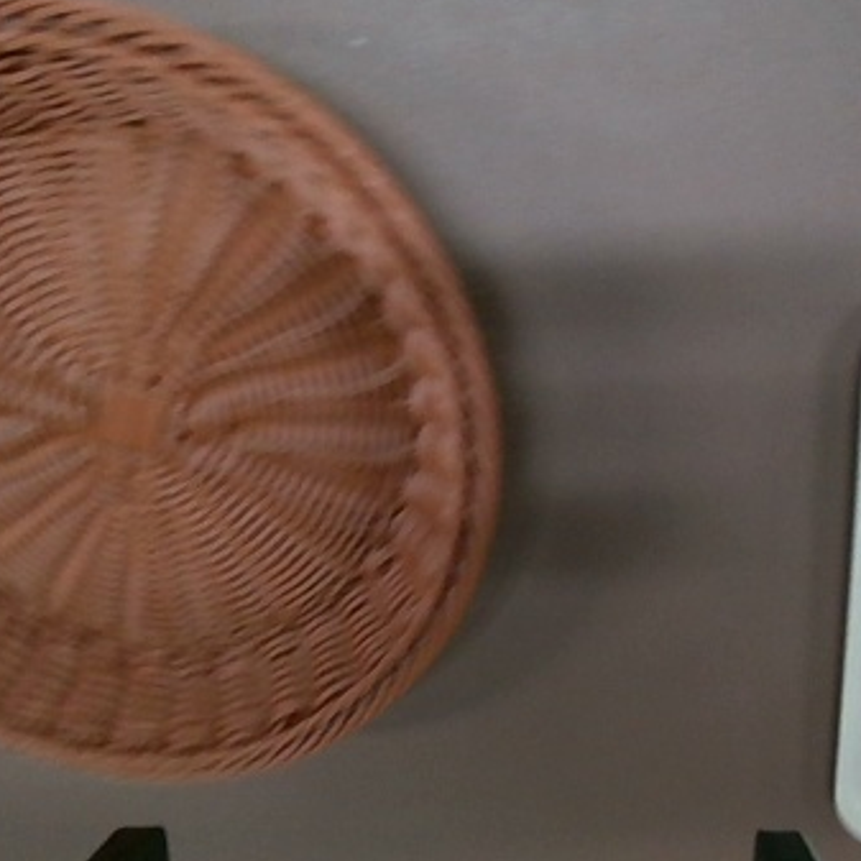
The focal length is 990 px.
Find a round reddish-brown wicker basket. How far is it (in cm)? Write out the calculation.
Pixel: (108, 379)
Opposite edges: (109, 3), (109, 770)
Size in the image = 770 - 3 = 767 px
True size ≈ 28.9 cm
Distance from the camera = focal length · true size / size in the image = 990 · 28.9 / 767 = 37.3 cm
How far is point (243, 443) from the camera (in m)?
0.397
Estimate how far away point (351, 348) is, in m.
0.378
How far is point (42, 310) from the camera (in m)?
0.381
